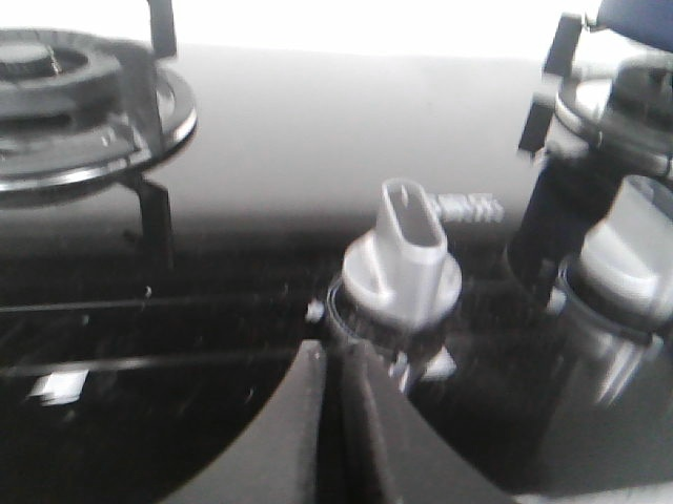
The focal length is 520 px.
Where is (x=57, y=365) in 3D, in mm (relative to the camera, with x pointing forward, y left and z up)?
(165, 88, -43)

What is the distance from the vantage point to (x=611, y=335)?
0.198 metres

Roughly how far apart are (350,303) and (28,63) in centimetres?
23.2

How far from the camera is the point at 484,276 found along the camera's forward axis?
0.221 meters

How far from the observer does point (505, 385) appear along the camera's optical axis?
173 millimetres

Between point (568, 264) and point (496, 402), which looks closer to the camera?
point (496, 402)

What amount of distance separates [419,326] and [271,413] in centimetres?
11.6

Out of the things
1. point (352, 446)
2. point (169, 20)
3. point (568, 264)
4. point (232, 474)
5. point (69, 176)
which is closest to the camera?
point (232, 474)

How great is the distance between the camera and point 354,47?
57.9cm

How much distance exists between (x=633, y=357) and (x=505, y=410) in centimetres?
6.0

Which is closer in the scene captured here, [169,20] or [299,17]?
[169,20]

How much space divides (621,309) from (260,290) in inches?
5.58

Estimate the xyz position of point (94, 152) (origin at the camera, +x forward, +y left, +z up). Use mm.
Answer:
(264, 123, 40)

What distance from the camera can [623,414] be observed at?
0.549 feet

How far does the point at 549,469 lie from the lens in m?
0.149

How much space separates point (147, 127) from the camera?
263mm

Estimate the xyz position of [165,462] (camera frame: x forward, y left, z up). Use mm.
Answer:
(141, 46, -62)

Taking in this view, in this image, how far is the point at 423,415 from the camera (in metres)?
0.159

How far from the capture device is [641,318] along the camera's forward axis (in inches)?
8.00

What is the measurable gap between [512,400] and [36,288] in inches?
6.84

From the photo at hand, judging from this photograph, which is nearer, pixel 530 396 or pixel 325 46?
pixel 530 396

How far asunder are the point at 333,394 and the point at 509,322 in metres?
0.116

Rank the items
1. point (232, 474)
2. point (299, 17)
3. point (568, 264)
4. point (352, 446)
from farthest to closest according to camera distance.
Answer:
point (299, 17) > point (568, 264) > point (352, 446) > point (232, 474)
